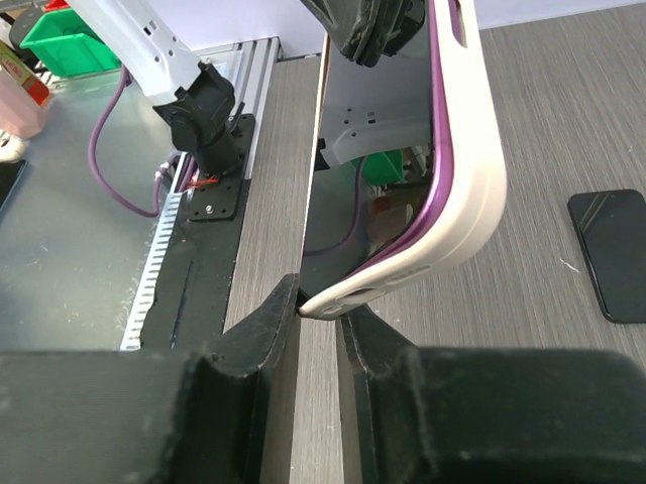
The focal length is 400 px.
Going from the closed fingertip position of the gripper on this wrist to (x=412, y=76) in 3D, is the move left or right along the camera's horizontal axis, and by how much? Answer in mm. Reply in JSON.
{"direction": "right", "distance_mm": 33}

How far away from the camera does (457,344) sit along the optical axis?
0.386m

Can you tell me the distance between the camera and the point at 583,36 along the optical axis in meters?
0.570

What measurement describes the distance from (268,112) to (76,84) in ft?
1.558

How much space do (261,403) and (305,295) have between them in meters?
0.065

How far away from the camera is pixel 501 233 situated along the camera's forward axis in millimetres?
437

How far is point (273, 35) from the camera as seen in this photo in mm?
740

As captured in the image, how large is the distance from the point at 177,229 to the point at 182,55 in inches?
8.71

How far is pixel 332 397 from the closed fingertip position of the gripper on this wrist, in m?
0.272

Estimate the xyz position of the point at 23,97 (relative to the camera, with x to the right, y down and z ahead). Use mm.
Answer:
(-536, -258, 697)

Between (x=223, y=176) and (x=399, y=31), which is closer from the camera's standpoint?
(x=399, y=31)

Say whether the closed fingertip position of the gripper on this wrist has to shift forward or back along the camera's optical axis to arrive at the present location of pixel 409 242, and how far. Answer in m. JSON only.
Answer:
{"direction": "back", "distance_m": 0.066}

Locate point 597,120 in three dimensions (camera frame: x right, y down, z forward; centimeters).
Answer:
(34.0, -15.1, 48.8)

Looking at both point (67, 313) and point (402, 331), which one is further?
point (67, 313)

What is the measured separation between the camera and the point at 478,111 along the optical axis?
0.258ft

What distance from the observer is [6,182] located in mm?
667

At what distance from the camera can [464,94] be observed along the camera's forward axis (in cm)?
8.0

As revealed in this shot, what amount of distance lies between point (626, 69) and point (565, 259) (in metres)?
0.314

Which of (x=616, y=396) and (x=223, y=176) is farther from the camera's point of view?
(x=223, y=176)

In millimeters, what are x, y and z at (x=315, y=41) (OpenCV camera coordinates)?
(-17, -375, 738)

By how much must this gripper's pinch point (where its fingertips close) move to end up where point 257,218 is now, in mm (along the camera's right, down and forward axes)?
(-85, -49, 373)

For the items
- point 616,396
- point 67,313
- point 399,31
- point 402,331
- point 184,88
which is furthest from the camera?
point 67,313

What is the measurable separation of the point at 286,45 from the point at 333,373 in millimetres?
628

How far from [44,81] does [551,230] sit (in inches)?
39.34

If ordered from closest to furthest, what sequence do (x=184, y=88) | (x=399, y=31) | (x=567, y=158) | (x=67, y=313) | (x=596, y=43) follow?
(x=399, y=31) → (x=184, y=88) → (x=567, y=158) → (x=67, y=313) → (x=596, y=43)

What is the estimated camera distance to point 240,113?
0.602 metres

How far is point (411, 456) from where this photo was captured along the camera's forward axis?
0.114 feet
